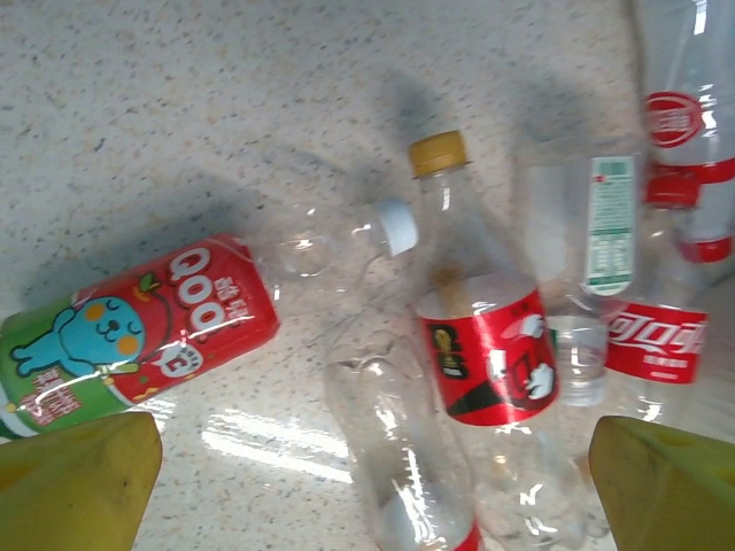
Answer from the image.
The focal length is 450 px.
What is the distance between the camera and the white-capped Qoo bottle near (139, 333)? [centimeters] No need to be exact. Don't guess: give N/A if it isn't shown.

19 cm

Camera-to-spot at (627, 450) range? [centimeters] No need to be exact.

8 cm

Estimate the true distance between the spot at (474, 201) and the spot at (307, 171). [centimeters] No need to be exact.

10 cm

